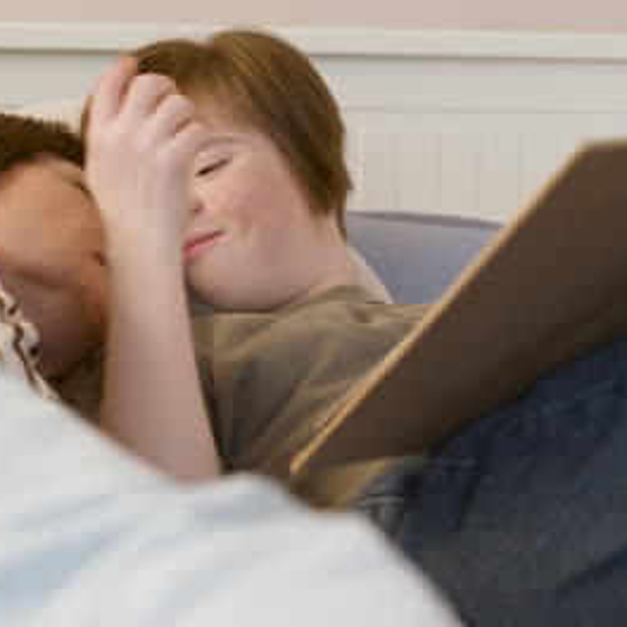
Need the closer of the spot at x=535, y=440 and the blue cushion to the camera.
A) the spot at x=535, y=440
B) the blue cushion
A)
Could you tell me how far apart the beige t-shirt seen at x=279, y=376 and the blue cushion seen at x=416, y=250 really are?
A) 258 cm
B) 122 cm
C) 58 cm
C)
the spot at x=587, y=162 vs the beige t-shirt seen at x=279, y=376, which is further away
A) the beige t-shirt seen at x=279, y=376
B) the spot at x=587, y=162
A)
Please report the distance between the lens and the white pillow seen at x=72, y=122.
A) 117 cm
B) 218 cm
B)
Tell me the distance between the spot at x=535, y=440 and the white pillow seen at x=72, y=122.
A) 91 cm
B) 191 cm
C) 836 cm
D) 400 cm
A)
